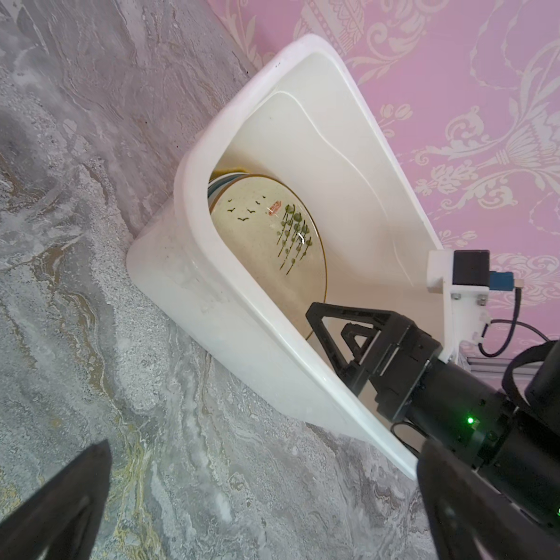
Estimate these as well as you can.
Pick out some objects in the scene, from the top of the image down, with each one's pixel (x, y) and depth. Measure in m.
1. white plastic bin: [303, 122]; 0.324 m
2. beige round plate: [266, 226]; 0.366 m

